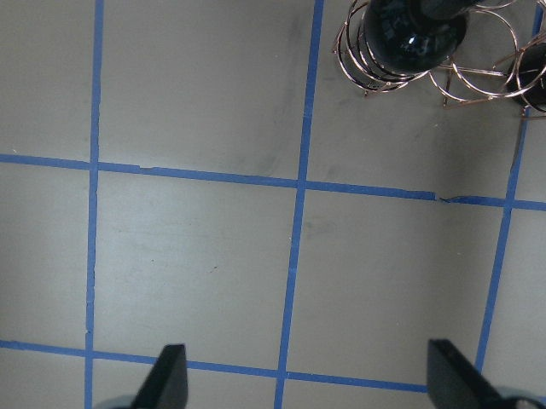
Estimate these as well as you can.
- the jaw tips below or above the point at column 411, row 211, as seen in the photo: below
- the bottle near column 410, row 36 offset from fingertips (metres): right by 0.079, up by 0.162, forward by 0.121
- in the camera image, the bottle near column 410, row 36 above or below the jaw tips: above
